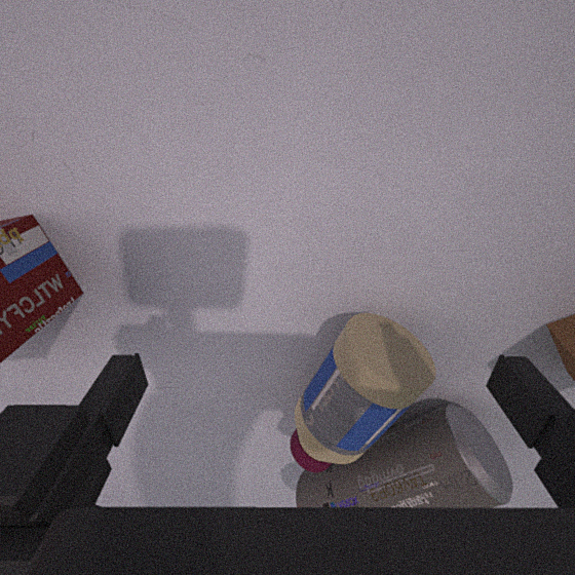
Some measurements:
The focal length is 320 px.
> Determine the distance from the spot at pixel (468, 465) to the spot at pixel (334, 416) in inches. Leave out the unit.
2.9
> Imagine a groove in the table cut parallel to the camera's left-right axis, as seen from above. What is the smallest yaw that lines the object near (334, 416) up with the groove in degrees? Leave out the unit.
70
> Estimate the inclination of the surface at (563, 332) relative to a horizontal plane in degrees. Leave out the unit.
90
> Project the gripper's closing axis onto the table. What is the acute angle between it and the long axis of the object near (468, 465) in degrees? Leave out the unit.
49
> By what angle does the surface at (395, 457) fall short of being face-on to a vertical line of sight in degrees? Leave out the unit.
80
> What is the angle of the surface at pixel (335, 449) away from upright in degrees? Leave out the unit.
84
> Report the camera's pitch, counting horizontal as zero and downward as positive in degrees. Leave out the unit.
56
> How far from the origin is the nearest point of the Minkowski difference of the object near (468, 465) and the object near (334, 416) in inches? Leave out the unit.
0.5
